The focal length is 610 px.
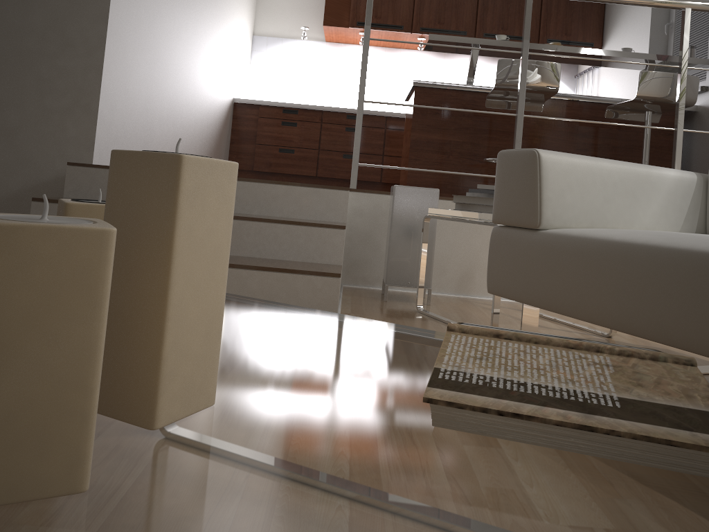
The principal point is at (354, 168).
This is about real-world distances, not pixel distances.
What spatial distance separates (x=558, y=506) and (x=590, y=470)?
67 millimetres

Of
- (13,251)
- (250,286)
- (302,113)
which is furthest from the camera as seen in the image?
(302,113)

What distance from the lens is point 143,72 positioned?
11.1 ft

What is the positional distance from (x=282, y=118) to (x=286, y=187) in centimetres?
332

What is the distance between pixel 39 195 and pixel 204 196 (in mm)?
2752

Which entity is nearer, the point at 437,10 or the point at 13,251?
the point at 13,251

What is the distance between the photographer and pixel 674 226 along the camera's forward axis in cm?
168

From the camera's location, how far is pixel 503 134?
4122 millimetres

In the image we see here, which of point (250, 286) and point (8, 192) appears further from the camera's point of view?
point (8, 192)

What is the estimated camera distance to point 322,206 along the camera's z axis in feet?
8.42

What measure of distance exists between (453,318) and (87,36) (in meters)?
2.09

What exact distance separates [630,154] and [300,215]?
2.63 meters

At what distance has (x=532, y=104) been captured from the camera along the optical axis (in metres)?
3.89

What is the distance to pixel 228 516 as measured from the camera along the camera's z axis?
0.99ft

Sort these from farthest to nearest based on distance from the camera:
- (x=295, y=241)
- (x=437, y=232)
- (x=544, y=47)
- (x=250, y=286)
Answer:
(x=544, y=47) > (x=437, y=232) > (x=295, y=241) > (x=250, y=286)

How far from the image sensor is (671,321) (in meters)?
1.13

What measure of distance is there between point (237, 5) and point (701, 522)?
5671mm

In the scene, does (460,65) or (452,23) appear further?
(460,65)

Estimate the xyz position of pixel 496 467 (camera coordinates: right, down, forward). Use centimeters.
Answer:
(9, 19, 39)

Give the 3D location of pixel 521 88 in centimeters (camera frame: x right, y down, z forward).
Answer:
(79, -38, 286)

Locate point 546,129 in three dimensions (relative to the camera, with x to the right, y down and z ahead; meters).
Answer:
(1.31, -0.27, 4.12)

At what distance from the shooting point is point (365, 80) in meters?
2.86

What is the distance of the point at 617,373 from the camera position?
1.54 feet
